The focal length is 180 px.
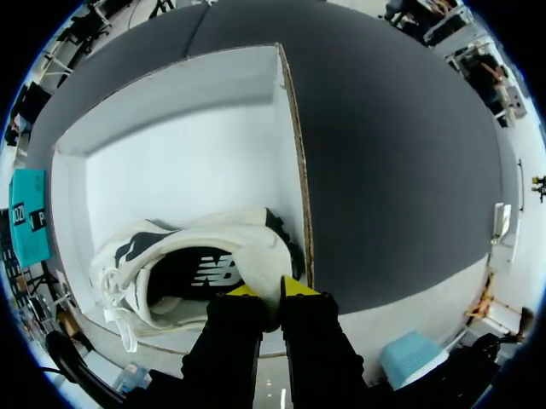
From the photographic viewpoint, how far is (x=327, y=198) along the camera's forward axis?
0.741 feet

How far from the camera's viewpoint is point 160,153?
209 mm

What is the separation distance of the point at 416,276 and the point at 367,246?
15.9cm

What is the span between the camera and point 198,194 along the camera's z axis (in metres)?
0.216

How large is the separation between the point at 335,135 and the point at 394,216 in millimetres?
152

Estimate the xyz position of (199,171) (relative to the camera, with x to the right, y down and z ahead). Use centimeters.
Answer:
(-9.5, -4.8, 21.4)

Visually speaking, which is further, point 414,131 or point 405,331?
point 405,331

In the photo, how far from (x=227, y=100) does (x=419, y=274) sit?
17.43 inches

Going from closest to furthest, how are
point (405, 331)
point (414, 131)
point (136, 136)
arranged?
point (136, 136) < point (414, 131) < point (405, 331)

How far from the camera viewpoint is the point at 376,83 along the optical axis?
218mm

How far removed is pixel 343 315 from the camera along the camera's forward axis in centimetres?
24.6

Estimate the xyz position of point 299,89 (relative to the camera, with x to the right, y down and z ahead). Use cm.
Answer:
(3.6, -16.9, 21.3)

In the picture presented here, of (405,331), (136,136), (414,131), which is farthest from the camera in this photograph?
(405,331)

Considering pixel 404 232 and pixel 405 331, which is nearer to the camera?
pixel 404 232

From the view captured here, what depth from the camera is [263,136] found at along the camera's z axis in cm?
21.4

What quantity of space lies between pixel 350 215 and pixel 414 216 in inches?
5.30

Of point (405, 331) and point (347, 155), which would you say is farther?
point (405, 331)

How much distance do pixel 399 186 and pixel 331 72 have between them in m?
0.211

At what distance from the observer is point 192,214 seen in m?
0.217

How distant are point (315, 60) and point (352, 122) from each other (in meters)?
0.124

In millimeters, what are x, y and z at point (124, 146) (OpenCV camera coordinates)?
(-241, -102, 203)

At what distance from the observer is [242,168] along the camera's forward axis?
21.6 centimetres

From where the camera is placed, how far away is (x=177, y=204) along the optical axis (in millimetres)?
215
